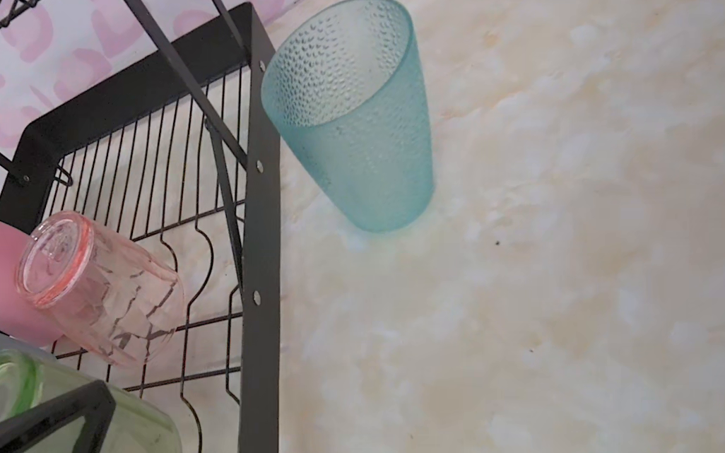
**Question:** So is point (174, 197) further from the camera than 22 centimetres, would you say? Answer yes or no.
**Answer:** Yes.

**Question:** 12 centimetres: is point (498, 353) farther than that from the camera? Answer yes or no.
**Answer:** Yes.

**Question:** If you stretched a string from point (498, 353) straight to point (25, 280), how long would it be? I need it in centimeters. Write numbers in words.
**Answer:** Twenty-eight centimetres.

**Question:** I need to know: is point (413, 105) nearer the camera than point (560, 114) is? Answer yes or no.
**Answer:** Yes.

